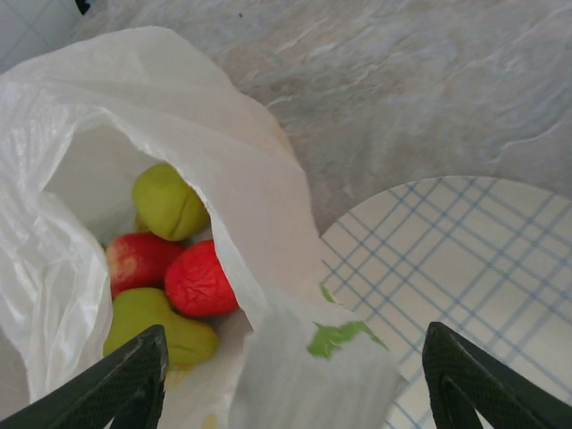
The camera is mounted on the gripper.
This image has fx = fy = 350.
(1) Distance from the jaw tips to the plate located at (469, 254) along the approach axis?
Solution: 14.9 cm
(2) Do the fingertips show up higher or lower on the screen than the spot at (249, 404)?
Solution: Higher
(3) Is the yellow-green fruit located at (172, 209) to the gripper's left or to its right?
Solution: Left
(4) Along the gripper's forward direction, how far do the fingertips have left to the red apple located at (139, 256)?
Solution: 18.2 cm
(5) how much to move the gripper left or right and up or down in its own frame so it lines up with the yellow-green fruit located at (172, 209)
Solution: Left 10.5 cm, then down 5.4 cm
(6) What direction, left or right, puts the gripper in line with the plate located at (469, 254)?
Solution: Right
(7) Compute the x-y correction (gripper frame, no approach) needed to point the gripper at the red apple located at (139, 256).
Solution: Left 13.3 cm, then down 9.1 cm
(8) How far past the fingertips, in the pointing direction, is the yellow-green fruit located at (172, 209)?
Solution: 20.0 cm
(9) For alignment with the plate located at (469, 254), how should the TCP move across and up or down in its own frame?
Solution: Right 12.9 cm, then down 6.5 cm
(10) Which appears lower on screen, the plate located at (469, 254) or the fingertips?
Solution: The fingertips
